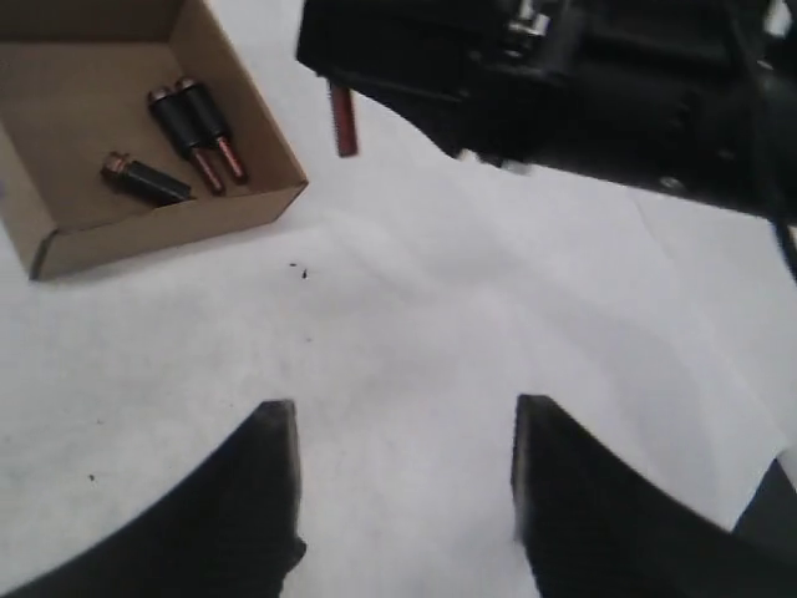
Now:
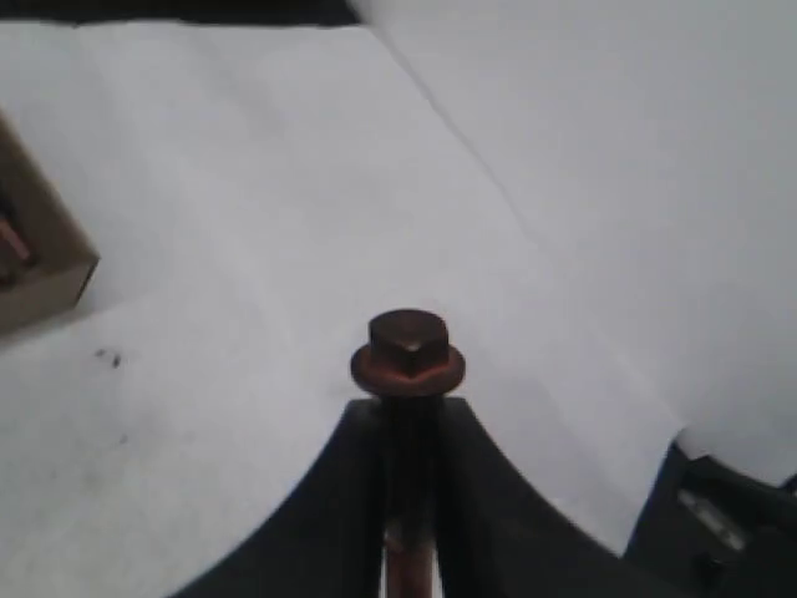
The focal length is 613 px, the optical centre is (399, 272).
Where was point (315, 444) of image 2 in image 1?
[492, 353]
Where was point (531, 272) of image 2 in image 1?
[707, 243]
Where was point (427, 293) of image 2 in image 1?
[604, 241]
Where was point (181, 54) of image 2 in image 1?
out of view
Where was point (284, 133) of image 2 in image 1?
hidden
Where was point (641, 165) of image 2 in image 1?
out of view
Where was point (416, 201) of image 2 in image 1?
hidden
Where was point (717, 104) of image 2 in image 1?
out of view
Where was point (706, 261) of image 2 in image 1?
out of view
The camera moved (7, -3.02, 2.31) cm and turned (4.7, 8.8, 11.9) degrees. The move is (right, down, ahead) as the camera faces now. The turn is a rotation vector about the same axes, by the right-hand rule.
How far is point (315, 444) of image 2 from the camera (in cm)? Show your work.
Same point in image 1: (492, 353)
Lens distortion: small
With the camera's turn undone = (492, 353) rotated by (-4.7, -8.8, -11.9) degrees = (418, 392)
Parallax in x = 418 − 315 = 103 px
Pixels from centre = 418 − 399 = 19 px
Depth = (focal length × move right − pixels from centre × move ahead) / parallax = (613 × 7 − 19 × 2.31) / 103 = (4291 − 43.89) / 103 = 4247.11 / 103 = 41.2 cm
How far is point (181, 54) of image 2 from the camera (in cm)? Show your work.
Same point in image 1: out of view, so can't triangulate
Depth by eye ≈ 56.9 cm
